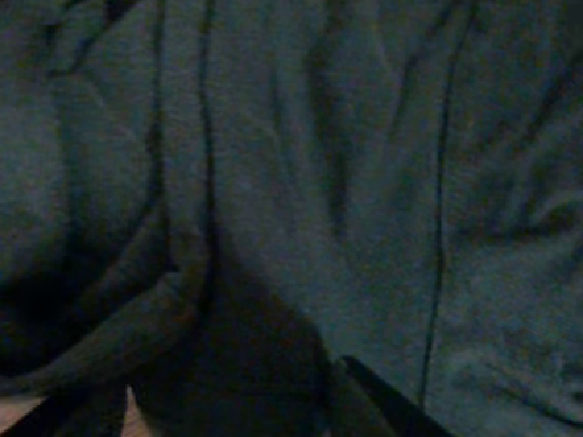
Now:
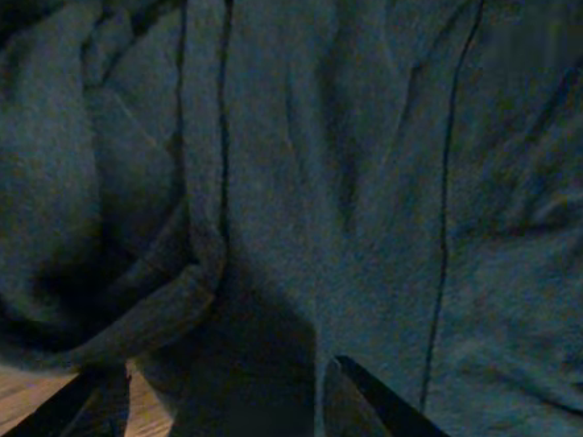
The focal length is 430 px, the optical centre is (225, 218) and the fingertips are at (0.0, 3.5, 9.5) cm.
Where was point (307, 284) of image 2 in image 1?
[300, 292]
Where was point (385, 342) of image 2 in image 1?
[380, 353]
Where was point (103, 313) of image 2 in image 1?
[69, 329]
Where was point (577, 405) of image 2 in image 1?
[575, 417]
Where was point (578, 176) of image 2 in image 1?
[575, 176]
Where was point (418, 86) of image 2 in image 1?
[412, 80]
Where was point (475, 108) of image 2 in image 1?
[470, 105]
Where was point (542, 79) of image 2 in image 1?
[538, 76]
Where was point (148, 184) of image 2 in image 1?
[122, 181]
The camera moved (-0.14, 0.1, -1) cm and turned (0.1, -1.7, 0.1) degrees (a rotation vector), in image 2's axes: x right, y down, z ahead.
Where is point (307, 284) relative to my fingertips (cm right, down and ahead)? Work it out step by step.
Match in image 1: (300, 292)
Lens distortion: small
Without the rotation = (300, 292) rotated by (-0.1, 1.7, -0.1) degrees = (313, 293)
Shift in y = 293 - 284 = 9 px, too small to triangulate
Depth by eye ≈ 11.0 cm
Right of the camera = (x - centre x) * depth / focal length = (307 - 225) * 11.0 / 430 = 2.1 cm
Down from the camera = (y - centre y) * depth / focal length = (284 - 218) * 11.0 / 430 = 1.7 cm
From the fingertips = (right, down, depth) - fingertips = (2.1, 1.7, 11.0) - (0.0, 3.5, 9.5) = (2.1, -1.8, 1.5) cm
Would closing now pinch that exact spot? no
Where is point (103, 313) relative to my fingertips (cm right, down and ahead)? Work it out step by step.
Match in image 1: (69, 329)
Lens distortion: small
Without the rotation = (69, 329) rotated by (-0.1, 1.7, -0.1) degrees = (83, 329)
Shift in x = 83 - 103 = -20 px
Pixels from centre = 83 - 225 = -142 px
Depth = (focal length * move right - pixels from centre * move ahead) / shift = (430 * (-0.14) - (-142) * (-1)) / (-20) = (-60.2 - 142) / (-20) = -202.2 / (-20) = 10.1 cm
Right of the camera = (x - centre x) * depth / focal length = (103 - 225) * 10.1 / 430 = -2.9 cm
Down from the camera = (y - centre y) * depth / focal length = (313 - 218) * 10.1 / 430 = 2.2 cm
From the fingertips = (right, down, depth) - fingertips = (-2.9, 2.2, 10.1) - (0.0, 3.5, 9.5) = (-2.9, -1.3, 0.6) cm
Would closing now pinch that exact spot? maybe
